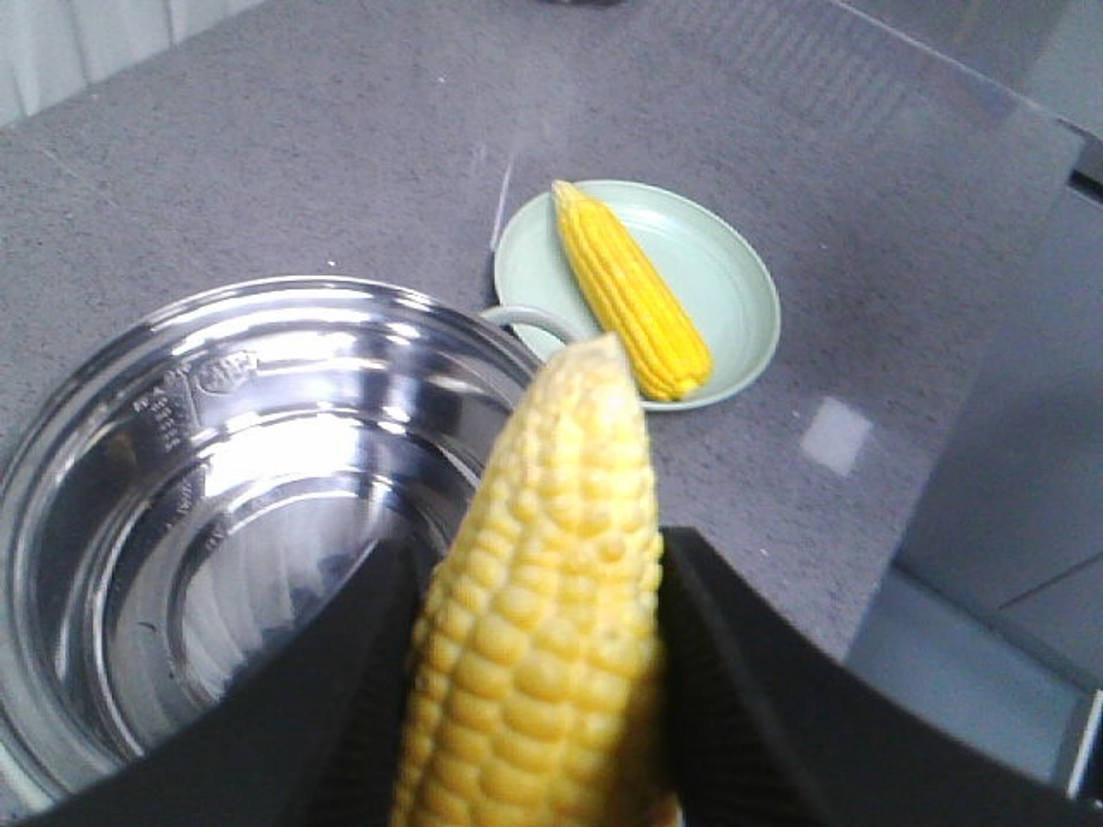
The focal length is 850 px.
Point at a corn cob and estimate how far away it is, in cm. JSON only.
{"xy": [529, 731], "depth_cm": 9.8}
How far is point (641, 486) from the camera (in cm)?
10.7
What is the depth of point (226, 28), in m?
0.685
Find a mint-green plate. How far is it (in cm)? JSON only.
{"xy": [714, 271], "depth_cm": 61.8}
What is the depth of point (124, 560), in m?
0.376
